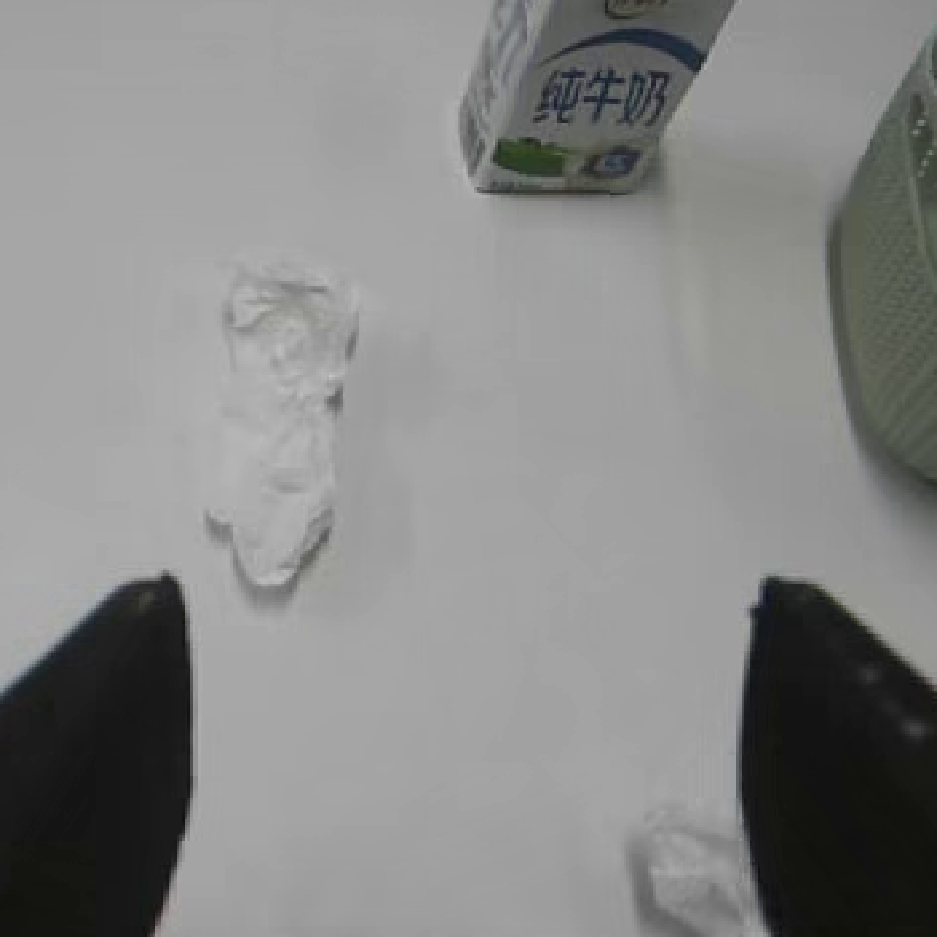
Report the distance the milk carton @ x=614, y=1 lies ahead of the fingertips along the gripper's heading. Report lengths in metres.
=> 0.319 metres along the approach axis.
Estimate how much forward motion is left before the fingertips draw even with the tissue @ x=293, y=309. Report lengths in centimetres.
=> The tissue @ x=293, y=309 is 27.6 centimetres ahead.
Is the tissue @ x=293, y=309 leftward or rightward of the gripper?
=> Should be left.
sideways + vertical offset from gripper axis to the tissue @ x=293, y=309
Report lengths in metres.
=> Shift 0.049 metres left and 0.067 metres down.
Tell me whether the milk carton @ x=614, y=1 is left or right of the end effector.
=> My answer: right.
